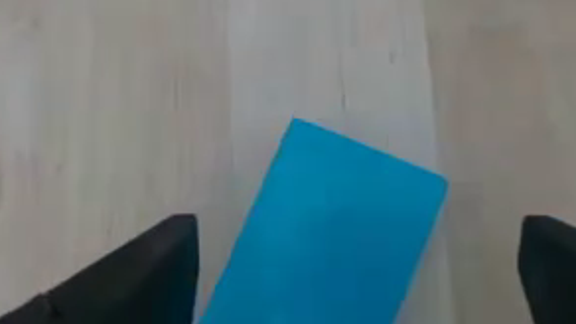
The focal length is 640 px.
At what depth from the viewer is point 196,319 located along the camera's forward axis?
14.0cm

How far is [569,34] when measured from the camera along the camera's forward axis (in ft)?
0.469

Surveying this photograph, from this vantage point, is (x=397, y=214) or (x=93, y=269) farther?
(x=397, y=214)

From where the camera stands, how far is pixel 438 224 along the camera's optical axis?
13.9 centimetres

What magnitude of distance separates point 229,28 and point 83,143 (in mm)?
43

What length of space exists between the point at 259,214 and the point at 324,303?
21 mm

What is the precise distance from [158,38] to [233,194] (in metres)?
0.042

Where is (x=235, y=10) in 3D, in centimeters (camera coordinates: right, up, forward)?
(-1.2, 3.6, 15.1)

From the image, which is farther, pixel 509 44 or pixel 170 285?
pixel 509 44

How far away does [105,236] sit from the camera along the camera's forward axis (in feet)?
0.479

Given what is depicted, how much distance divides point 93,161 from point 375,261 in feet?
0.228

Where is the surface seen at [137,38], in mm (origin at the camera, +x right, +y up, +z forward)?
(-36, 30, 153)

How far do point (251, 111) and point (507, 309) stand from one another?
7.0 centimetres

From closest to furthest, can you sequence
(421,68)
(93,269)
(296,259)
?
(93,269) → (296,259) → (421,68)

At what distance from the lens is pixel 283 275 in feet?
0.407

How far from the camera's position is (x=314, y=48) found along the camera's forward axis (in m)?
0.148

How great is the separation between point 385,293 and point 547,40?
0.229 feet

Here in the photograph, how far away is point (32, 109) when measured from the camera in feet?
0.500

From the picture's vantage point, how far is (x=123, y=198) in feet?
0.482

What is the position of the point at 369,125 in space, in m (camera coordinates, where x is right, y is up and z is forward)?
(0.019, 0.008, 0.144)

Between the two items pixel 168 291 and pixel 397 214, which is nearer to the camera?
pixel 168 291

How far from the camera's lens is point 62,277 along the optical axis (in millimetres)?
146

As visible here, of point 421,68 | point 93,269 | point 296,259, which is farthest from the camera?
point 421,68
